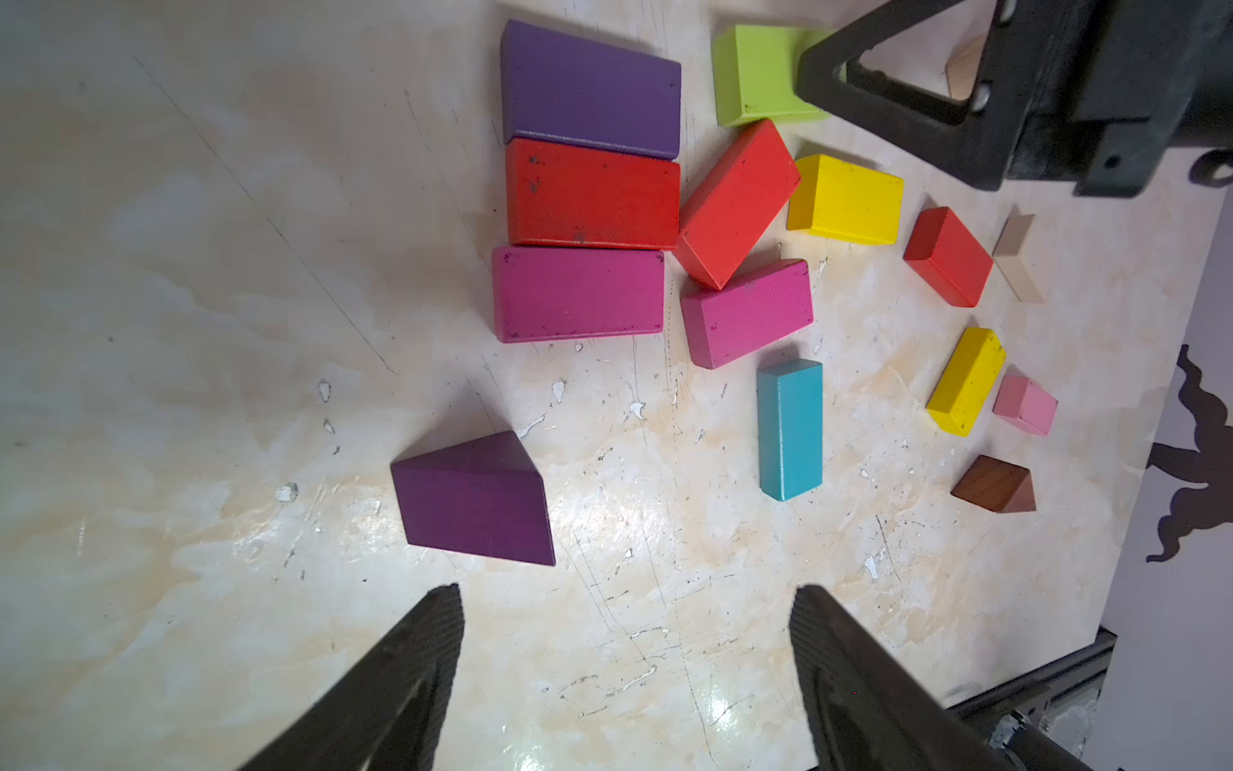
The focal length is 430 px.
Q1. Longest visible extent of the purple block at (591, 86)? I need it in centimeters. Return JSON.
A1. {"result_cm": 6.2}

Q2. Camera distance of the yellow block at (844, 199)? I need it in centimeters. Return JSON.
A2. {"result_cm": 19.6}

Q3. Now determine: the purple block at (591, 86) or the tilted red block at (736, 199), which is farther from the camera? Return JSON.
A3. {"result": "tilted red block"}

